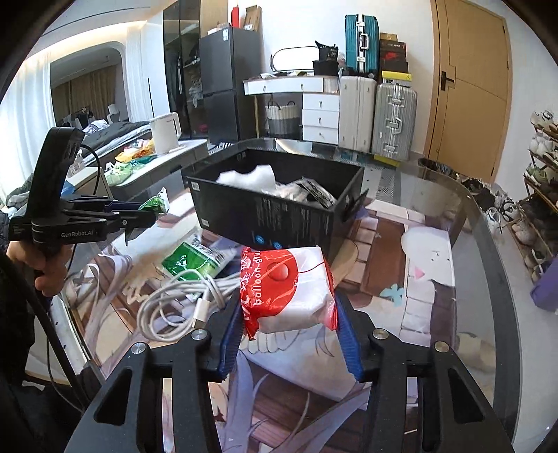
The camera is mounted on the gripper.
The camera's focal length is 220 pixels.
* **measured depth of the point at (386, 74):** 1231 mm
* **estimated depth of the point at (338, 233):** 192 mm
* **camera-to-point at (132, 148) distance:** 974 mm
